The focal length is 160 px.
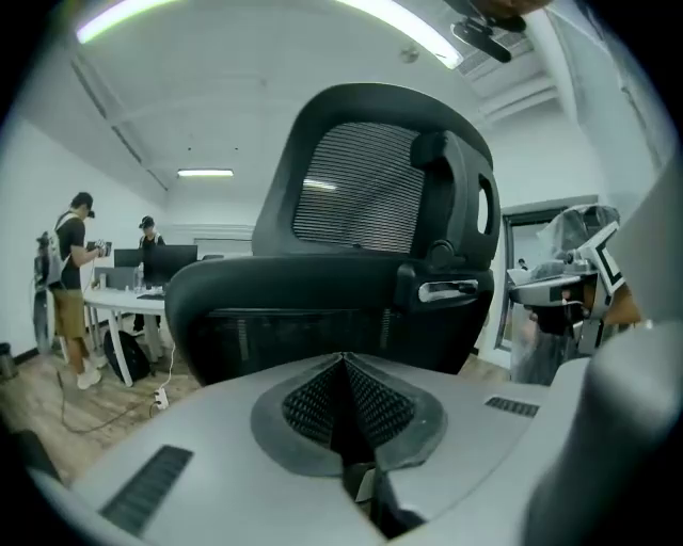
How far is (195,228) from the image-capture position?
3223mm

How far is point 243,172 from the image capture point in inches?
128.91

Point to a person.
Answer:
(76, 288)

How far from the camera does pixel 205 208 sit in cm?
330.7

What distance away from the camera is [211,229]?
11.181ft

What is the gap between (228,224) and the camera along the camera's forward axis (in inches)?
143.28

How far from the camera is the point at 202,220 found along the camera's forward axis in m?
3.327

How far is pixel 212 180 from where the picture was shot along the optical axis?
3.232 meters

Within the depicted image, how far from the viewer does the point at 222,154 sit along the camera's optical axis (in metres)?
2.526

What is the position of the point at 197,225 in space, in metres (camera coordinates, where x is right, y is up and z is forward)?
(-3.627, 1.240, 3.229)

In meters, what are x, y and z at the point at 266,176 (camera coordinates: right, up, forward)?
(-1.922, 2.537, 3.594)

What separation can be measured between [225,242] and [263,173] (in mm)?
2151
